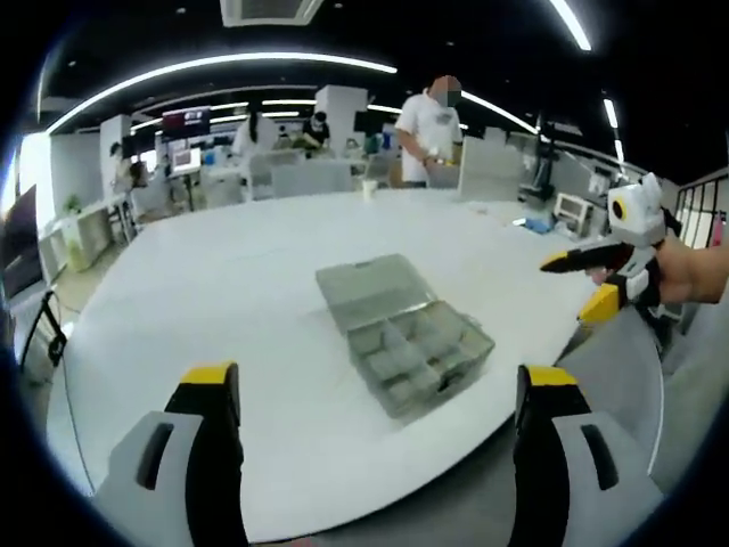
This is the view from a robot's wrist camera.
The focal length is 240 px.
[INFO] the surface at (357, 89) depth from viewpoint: 405.5cm
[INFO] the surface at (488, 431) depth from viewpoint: 21.1cm
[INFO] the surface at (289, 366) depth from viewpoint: 28.9cm
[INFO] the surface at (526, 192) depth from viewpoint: 159.8cm
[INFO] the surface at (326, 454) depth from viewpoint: 18.9cm
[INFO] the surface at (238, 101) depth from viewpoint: 366.3cm
